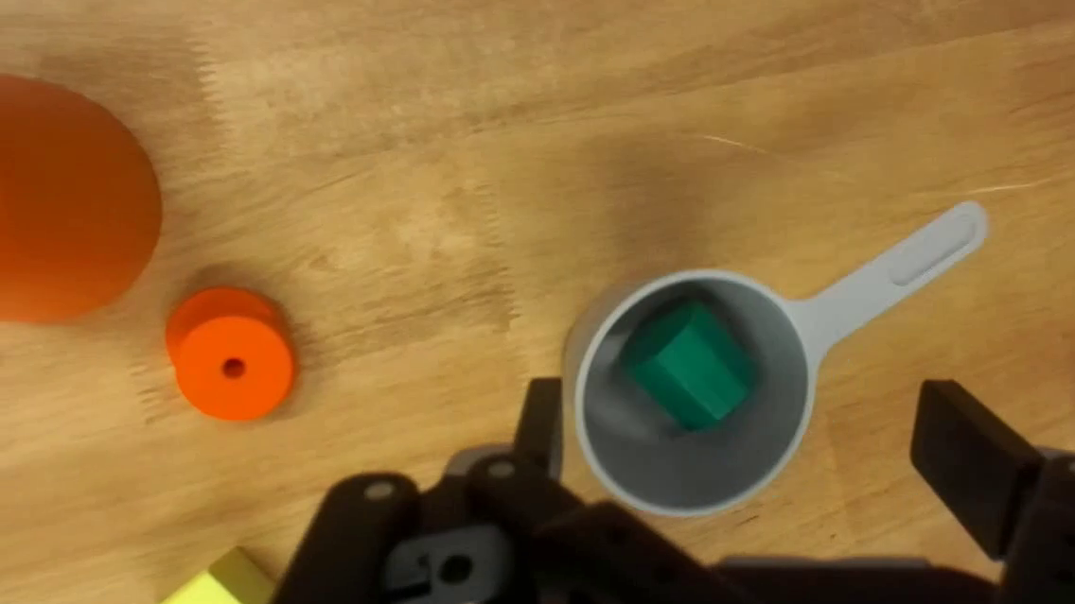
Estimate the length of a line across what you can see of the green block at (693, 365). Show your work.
True span: about 4.7 cm
Edges: (647, 319), (735, 408)
Span in the image = sqrt((735 - 647)^2 + (408 - 319)^2) = 125 px
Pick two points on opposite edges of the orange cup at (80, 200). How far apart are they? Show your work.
True span: about 6.9 cm
Edges: (80, 95), (80, 314)
Span in the image = 314 - 95 = 219 px
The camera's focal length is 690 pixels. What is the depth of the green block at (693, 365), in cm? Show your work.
Distance from the camera = focal length * true span / span in the image = 690 * 4.7 / 125 = 25.9 cm
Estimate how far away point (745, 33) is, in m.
0.289
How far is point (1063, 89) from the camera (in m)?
0.340
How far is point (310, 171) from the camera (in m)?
0.247
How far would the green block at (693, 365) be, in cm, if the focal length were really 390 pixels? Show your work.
Distance from the camera = focal length * true span / span in the image = 390 * 4.7 / 125 = 14.7 cm
